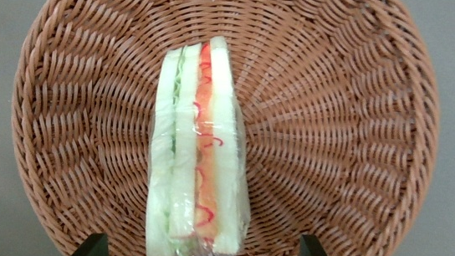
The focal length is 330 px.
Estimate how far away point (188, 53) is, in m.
0.226
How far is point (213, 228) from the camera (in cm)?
16.0
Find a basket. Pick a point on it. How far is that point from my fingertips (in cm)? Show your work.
Where the fingertips would meet: pixel (206, 239), depth ≈ 16.3 cm
Basket: pixel (337, 98), depth ≈ 25.2 cm
Forward = object depth − fingertip depth = 25.2 − 16.3 = 8.9 cm
Right of the fingertips ≈ 9.5 cm
Down from the fingertips ≈ -8.1 cm
Total distance = √(forward² + right² + down²) = √(8.9² + 9.5² + (-8.1)²) = 15.3 cm
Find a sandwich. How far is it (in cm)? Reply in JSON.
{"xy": [195, 173], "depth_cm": 17.4}
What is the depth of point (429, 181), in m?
0.217
